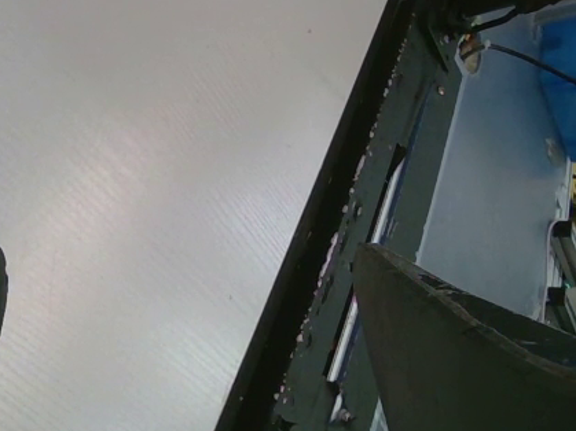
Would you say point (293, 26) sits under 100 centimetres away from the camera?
yes
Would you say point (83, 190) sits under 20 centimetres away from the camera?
no
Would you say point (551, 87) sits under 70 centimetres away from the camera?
no
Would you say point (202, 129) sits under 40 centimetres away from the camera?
yes
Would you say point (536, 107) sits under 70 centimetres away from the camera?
no
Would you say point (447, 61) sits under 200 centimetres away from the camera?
yes
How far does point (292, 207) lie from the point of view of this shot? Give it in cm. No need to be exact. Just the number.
41
